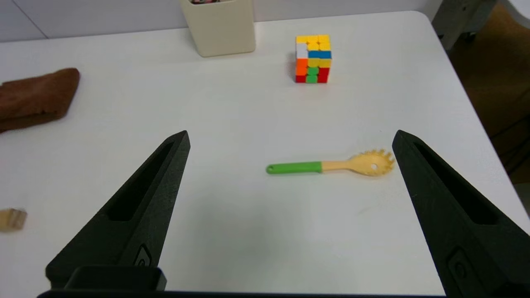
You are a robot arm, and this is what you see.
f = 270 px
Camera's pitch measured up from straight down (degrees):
29
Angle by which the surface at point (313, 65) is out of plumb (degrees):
1
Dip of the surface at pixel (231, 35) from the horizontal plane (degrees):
90
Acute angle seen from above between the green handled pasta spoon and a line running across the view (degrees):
0
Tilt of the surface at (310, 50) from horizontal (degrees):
1
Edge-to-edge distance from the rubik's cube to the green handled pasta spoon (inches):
5.7
